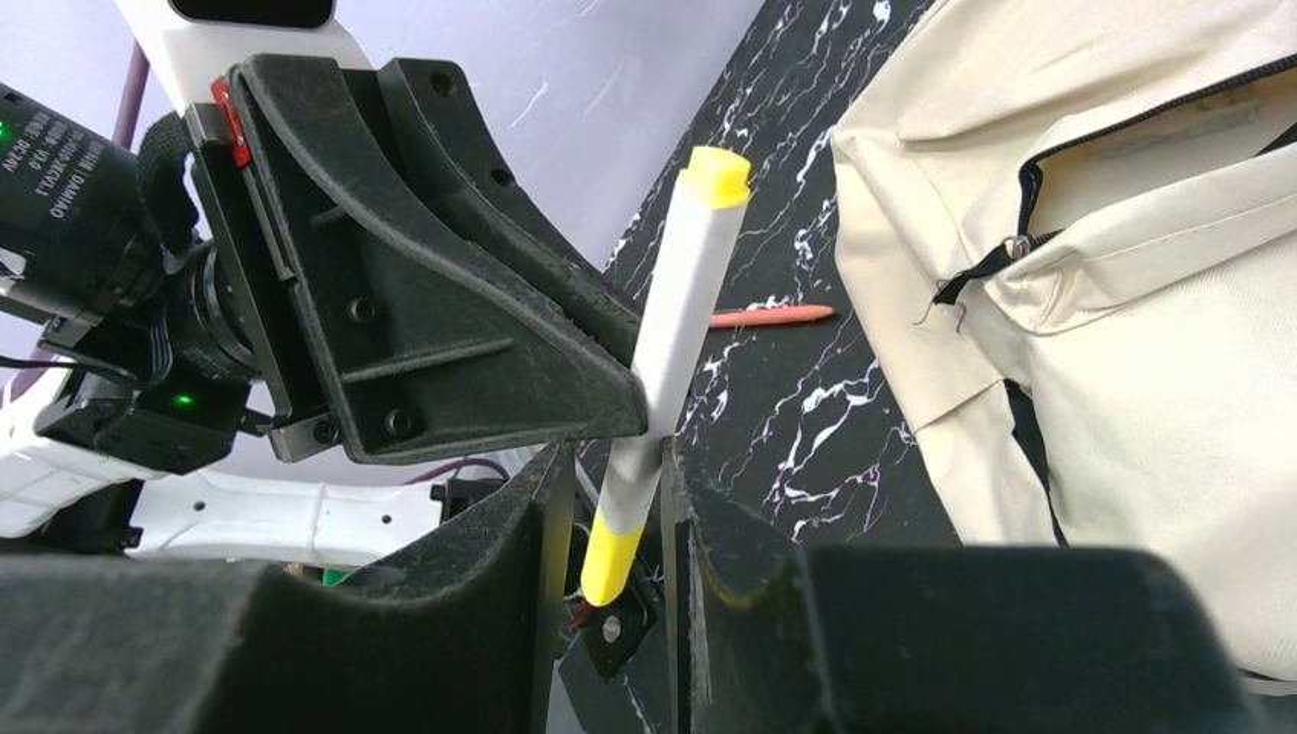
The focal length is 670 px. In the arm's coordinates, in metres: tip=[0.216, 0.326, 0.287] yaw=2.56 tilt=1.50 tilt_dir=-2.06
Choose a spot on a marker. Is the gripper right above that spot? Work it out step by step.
Marker: at (708, 194)
Going straight down, the gripper lands at: (614, 452)
Gap right in the image ≈ 0.054 m
Gap up in the image ≈ 0.021 m
Image right, in the arm's axes = (cos(yaw), sin(yaw)) = (cos(2.56), sin(2.56)) = (-0.836, 0.549)
Image up, in the arm's axes = (-sin(yaw), cos(yaw)) = (-0.549, -0.836)
Move = gap right × image right + gap up × image up = 0.054 × (-0.836, 0.549) + 0.021 × (-0.549, -0.836) = (-0.057, 0.012) m
New position = tip + move = (0.216, 0.326) + (-0.057, 0.012) = (0.159, 0.338) m
Distance to move = √((-0.057)² + 0.012²) = 0.058 m
Lined up (within 0.02 m)? 0.058 ≥ 0.02, so no
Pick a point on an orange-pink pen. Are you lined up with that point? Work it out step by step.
Orange-pink pen: at (785, 314)
Going straight down, the gripper lands at: (614, 452)
Gap right in the image ≈ -0.114 m, ignoring height (the point only appears right of the landing spot because of the viewpoint)
Gap up in the image ≈ 0.240 m
Image right, in the arm's axes = (cos(yaw), sin(yaw)) = (cos(2.56), sin(2.56)) = (-0.836, 0.549)
Image up, in the arm's axes = (-sin(yaw), cos(yaw)) = (-0.549, -0.836)
Move = gap right × image right + gap up × image up = -0.114 × (-0.836, 0.549) + 0.240 × (-0.549, -0.836) = (-0.036, -0.263) m
New position = tip + move = (0.216, 0.326) + (-0.036, -0.263) = (0.180, 0.063) m
Distance to move = √((-0.036)² + (-0.263)²) = 0.265 m
Lined up (within 0.02 m)? 0.265 ≥ 0.02, so no
